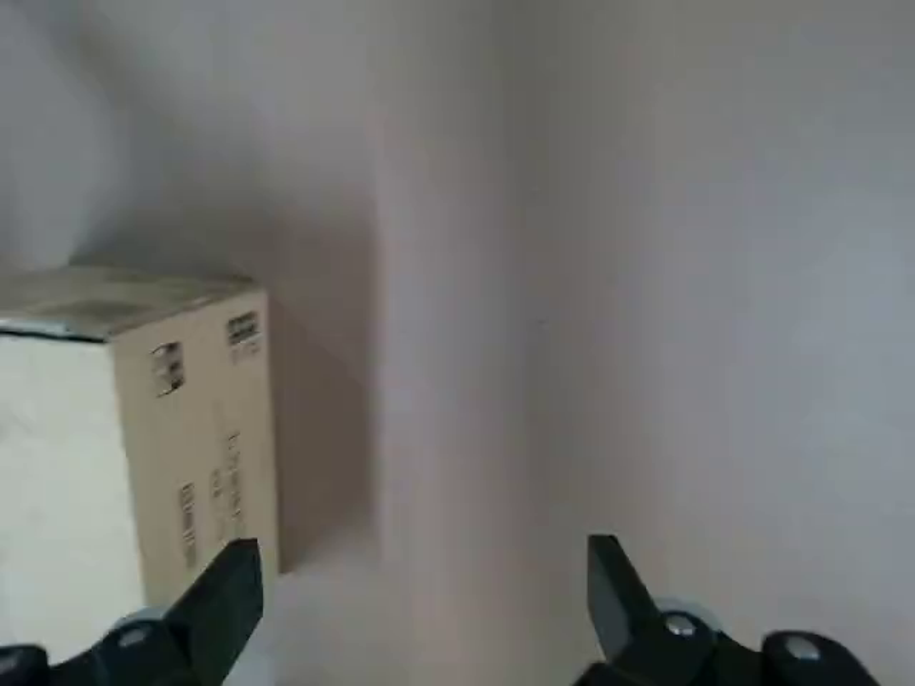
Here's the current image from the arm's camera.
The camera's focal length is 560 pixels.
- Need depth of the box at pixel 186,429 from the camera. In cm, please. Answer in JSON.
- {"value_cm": 43.7}
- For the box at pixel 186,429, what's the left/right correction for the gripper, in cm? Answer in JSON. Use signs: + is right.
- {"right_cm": -20.9}
